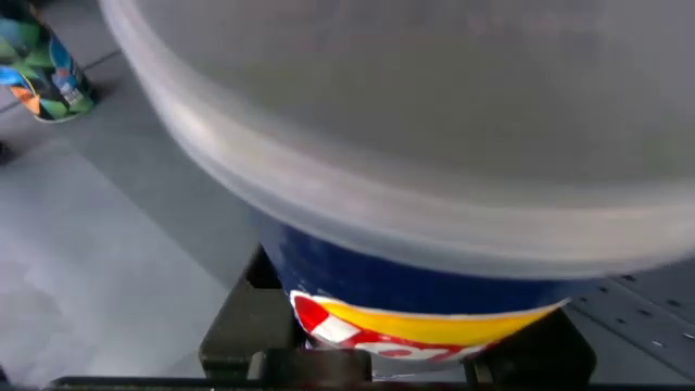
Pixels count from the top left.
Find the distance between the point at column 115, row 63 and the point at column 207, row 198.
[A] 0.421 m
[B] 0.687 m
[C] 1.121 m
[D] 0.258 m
[D] 0.258 m
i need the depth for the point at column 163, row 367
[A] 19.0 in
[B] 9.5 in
[B] 9.5 in
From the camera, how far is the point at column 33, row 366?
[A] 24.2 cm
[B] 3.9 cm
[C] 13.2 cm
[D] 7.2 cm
[A] 24.2 cm
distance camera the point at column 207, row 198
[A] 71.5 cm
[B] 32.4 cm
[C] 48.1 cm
[B] 32.4 cm
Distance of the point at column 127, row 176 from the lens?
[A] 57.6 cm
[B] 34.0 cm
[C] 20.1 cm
[B] 34.0 cm
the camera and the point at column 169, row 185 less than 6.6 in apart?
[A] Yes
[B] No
[B] No
